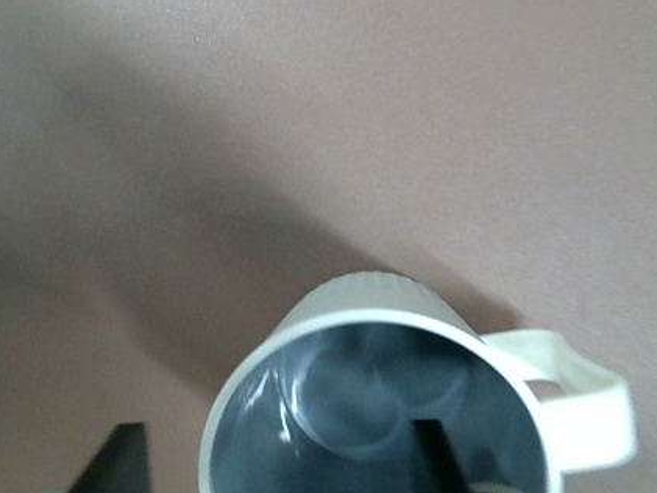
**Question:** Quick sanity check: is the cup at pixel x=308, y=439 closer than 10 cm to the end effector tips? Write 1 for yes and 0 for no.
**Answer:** 1

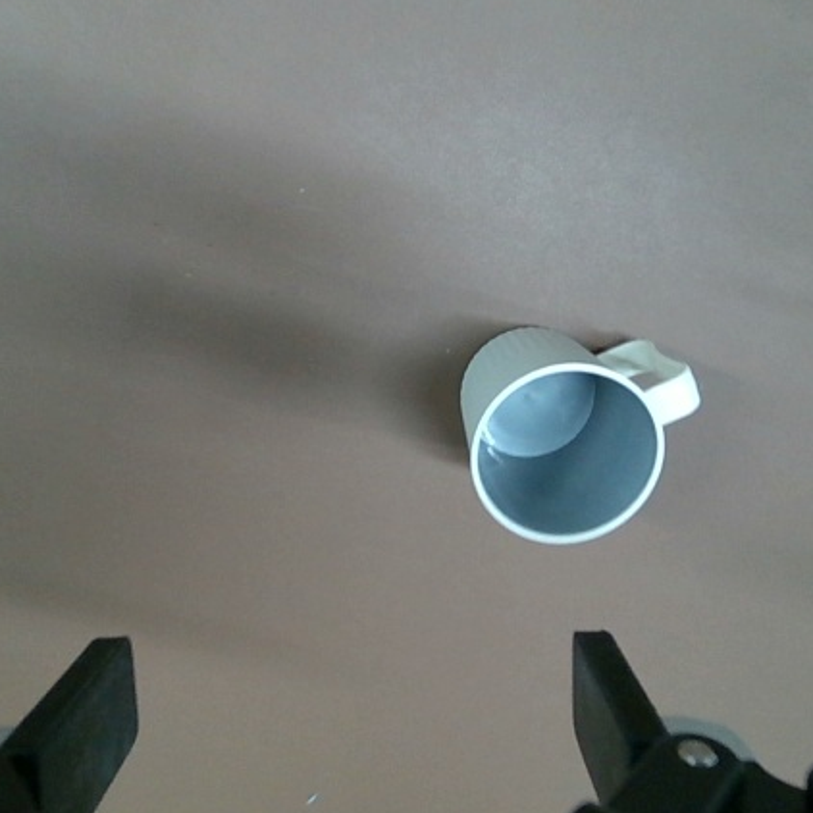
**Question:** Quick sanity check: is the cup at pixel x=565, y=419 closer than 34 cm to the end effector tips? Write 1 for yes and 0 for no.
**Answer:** 1

